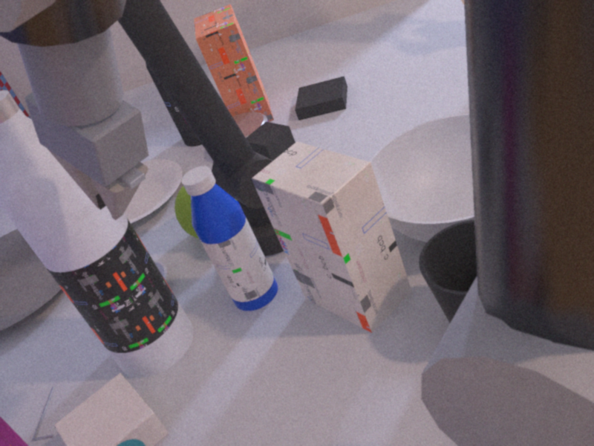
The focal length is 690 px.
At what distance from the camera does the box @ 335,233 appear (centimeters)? 58.3 centimetres
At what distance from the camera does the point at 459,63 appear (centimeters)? 100.5 centimetres
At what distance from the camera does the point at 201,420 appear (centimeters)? 64.3 centimetres
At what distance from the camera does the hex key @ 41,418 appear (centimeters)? 71.2 centimetres
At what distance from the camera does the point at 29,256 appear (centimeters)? 97.3 centimetres
